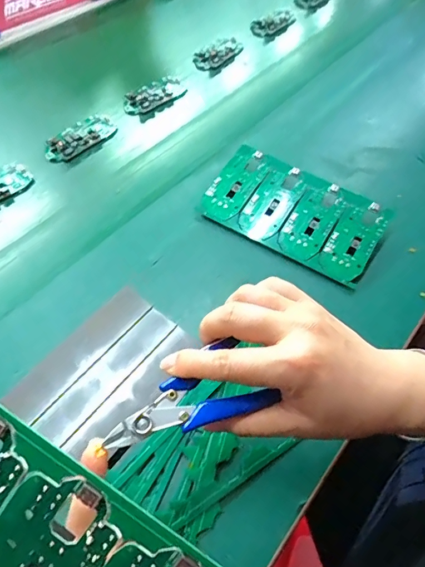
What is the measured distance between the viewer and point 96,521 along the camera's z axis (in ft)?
0.571

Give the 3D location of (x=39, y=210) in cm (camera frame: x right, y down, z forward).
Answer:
(-18.7, -7.8, 47.4)

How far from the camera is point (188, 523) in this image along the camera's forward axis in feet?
0.985

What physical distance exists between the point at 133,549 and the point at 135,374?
188 mm

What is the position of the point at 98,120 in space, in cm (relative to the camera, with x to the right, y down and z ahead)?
(-14.5, -20.8, 56.3)

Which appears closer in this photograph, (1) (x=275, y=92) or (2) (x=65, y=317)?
(2) (x=65, y=317)

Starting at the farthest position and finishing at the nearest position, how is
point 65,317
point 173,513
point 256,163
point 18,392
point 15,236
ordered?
point 256,163
point 15,236
point 65,317
point 18,392
point 173,513

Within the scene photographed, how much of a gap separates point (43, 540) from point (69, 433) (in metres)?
0.155

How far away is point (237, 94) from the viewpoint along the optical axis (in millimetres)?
624

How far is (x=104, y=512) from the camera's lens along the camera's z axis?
6.82 inches

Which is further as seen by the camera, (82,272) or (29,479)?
(82,272)

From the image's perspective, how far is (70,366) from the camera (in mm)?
363

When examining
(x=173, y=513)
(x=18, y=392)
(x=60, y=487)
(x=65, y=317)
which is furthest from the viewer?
(x=65, y=317)

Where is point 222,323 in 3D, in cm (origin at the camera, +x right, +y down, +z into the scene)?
(0.6, 2.3, 24.5)

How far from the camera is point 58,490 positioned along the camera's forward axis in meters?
0.176

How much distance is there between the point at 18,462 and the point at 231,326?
12.3cm

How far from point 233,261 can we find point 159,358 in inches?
5.38

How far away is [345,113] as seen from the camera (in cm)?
62.5

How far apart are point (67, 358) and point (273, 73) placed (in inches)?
20.73

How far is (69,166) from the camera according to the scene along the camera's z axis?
52.3 cm

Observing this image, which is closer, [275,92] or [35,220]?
[35,220]

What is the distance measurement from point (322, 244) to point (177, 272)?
0.154 meters

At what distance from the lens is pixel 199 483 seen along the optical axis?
1.029 feet
